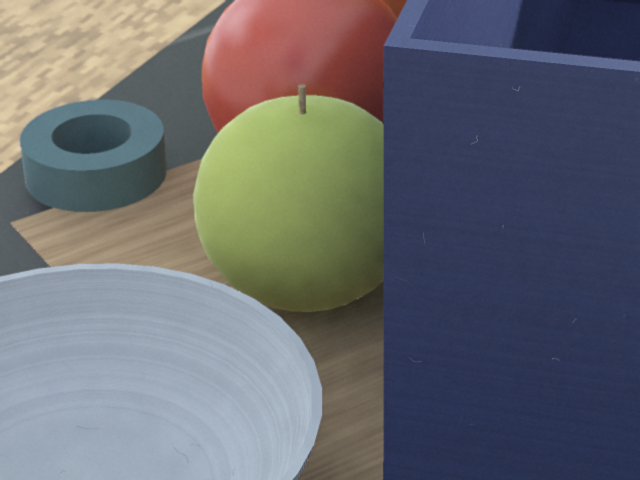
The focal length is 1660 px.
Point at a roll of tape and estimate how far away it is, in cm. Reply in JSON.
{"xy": [96, 172], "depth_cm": 63.8}
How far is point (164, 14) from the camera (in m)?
2.992
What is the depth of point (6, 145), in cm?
260.5
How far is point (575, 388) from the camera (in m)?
0.426
